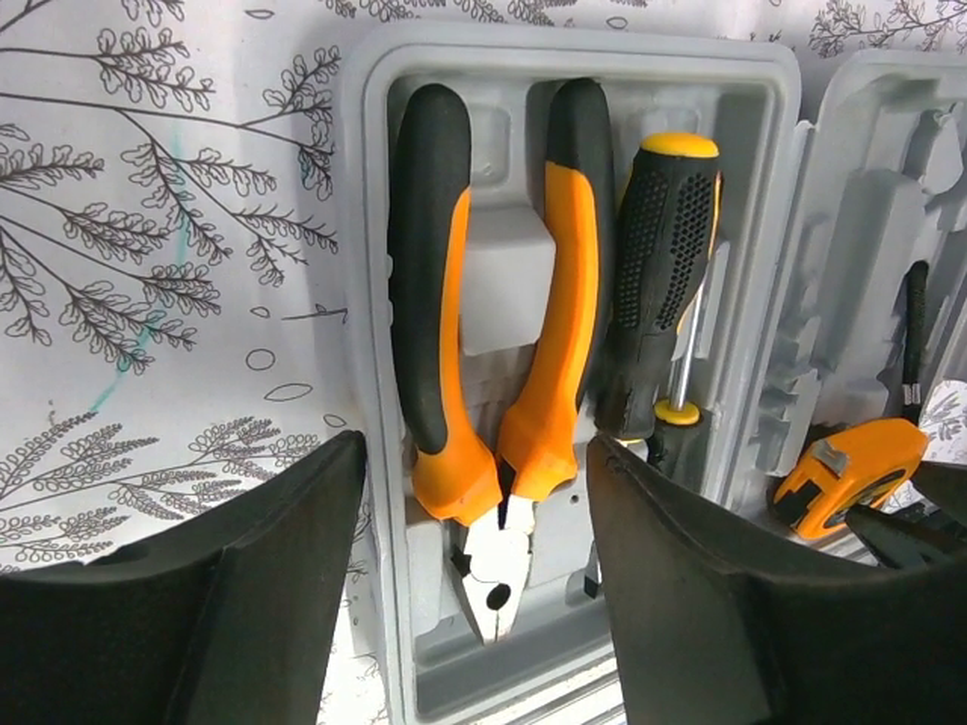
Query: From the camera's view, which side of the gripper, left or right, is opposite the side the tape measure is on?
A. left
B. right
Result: A.
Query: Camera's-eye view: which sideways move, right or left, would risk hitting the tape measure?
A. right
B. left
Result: A.
